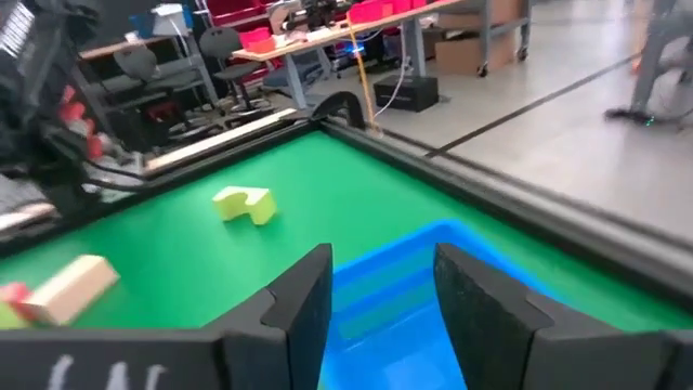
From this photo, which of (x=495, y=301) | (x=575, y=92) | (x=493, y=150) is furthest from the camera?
(x=575, y=92)

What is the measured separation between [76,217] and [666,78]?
10.913 ft

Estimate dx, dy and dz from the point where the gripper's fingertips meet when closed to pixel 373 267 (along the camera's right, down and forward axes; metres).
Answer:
(0.005, 0.024, 0.104)

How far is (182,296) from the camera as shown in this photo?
30.6 centimetres

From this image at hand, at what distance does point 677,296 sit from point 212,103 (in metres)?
3.78

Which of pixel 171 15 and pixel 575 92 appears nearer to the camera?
pixel 575 92

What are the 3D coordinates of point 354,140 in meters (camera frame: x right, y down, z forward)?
(0.009, -0.077, 0.481)

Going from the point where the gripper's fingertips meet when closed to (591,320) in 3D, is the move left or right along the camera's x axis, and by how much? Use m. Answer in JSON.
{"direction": "right", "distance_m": 0.032}

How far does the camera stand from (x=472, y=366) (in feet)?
0.26

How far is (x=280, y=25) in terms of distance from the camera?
7.543ft

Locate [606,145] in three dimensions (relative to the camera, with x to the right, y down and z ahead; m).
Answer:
(1.391, -0.275, 1.867)

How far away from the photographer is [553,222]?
26.3cm

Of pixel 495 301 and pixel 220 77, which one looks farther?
pixel 220 77

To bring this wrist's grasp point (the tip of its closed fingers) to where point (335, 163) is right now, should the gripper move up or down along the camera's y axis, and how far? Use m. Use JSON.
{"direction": "up", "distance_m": 0.063}

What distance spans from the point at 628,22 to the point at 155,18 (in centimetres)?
487.4

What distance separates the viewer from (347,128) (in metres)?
0.52

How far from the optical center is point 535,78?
9.672ft

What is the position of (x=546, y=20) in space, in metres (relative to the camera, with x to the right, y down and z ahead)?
(2.559, -2.284, 4.488)

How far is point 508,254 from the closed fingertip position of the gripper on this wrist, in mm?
195

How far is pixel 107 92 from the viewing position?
3.20 m

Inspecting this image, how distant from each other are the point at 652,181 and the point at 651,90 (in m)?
0.93

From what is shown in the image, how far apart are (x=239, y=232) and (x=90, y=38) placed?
44.6cm

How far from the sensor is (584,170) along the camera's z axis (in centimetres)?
172.4

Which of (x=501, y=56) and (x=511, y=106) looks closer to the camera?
(x=511, y=106)

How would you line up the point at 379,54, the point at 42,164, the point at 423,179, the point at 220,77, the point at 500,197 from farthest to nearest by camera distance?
1. the point at 379,54
2. the point at 220,77
3. the point at 42,164
4. the point at 423,179
5. the point at 500,197

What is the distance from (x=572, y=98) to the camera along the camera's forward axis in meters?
2.46

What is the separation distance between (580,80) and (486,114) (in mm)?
867
